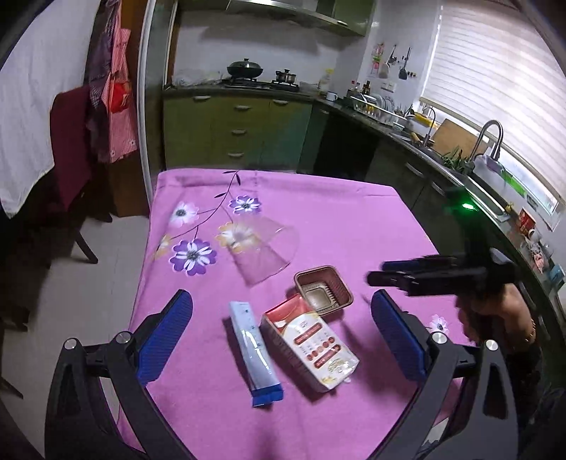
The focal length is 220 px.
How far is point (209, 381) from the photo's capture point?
7.33 inches

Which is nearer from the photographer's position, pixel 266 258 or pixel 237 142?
pixel 266 258

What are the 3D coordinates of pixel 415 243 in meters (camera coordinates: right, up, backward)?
(0.316, -0.026, -0.440)

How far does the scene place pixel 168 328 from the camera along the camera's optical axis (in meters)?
0.08

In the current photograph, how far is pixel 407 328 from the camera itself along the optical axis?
0.244 ft

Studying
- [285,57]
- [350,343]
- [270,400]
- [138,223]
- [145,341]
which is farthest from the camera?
[285,57]

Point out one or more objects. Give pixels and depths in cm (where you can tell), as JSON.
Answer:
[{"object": "red-and-white carton", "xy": [311, 349], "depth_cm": 20.7}, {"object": "pink flowered tablecloth", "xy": [336, 219], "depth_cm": 44.0}, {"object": "brown plastic tray", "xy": [324, 290], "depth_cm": 30.7}, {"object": "clear plastic lid", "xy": [264, 248]}, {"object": "dark red chair", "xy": [71, 156]}, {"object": "sink", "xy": [471, 170]}]

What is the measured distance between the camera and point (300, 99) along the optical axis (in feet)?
5.24

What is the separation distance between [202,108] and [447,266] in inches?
69.47

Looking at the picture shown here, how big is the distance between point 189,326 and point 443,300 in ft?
1.44

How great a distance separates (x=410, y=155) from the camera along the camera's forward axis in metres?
0.91

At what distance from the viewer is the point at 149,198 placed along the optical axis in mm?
1200

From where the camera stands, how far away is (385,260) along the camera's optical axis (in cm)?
37.9

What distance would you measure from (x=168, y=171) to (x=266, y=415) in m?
0.48

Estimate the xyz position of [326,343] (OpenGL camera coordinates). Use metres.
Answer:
(0.050, -0.122, -0.215)

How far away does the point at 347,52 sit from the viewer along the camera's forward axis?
166.0cm

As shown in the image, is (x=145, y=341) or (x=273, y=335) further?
(x=273, y=335)

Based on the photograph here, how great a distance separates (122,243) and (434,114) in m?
2.35
